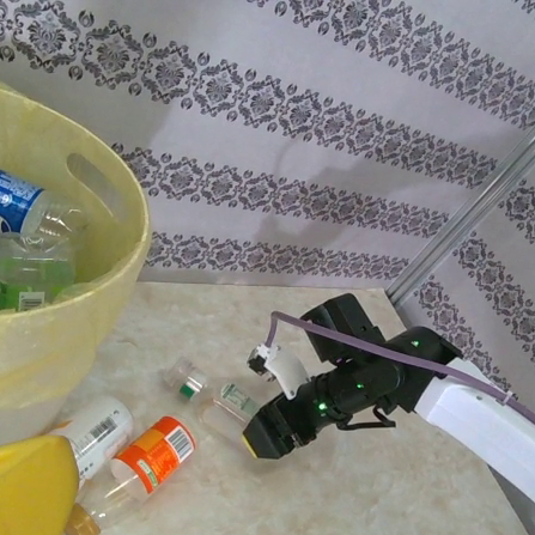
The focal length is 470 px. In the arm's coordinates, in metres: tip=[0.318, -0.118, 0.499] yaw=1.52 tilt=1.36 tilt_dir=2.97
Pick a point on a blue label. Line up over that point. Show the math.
Blue label: pixel (6, 200)
Where the gripper would land: below the picture
Error right in the picture ≈ -0.176 m
Error up in the picture ≈ 0.317 m
Picture right, in the arm's axes = (cos(yaw), sin(yaw)) = (cos(1.52), sin(1.52)) = (0.051, 0.999)
Picture up, in the arm's axes = (-sin(yaw), cos(yaw)) = (-0.999, 0.051)
Move = error right × picture right + error up × picture up = -0.176 × (0.051, 0.999) + 0.317 × (-0.999, 0.051) = (-0.326, -0.160) m
Target = tip + move = (0.318, -0.118) + (-0.326, -0.160) = (-0.008, -0.278) m
Length of the move = √((-0.326)² + (-0.160)²) = 0.363 m
Lined up before moving (within 0.02 m)? 0.363 ≥ 0.02, so no
